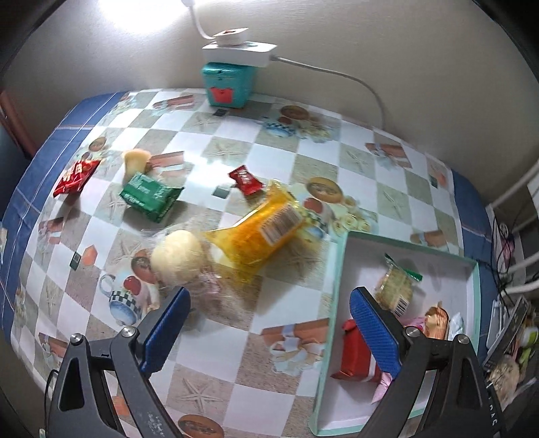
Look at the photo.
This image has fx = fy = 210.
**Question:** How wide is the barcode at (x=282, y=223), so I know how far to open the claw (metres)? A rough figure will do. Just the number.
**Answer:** 0.02

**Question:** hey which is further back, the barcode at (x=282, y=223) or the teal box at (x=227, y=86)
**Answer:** teal box

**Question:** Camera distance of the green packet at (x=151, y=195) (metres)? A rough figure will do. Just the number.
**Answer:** 0.22

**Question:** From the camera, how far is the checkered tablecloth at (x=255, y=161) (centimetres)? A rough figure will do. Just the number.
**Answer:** 28

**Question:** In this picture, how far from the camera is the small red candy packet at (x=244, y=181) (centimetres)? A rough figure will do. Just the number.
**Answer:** 25

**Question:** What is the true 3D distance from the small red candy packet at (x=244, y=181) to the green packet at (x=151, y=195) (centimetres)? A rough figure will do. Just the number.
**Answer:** 12

